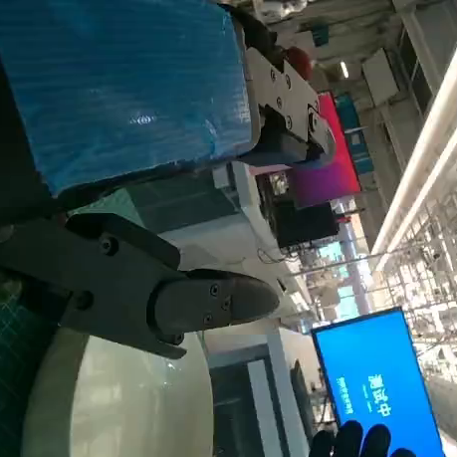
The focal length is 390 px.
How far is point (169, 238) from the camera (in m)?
2.02
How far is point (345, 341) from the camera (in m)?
1.48
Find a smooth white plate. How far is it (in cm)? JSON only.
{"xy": [115, 417], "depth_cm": 34.9}
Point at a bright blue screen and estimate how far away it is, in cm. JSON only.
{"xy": [379, 384], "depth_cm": 142.6}
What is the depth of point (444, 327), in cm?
553.2
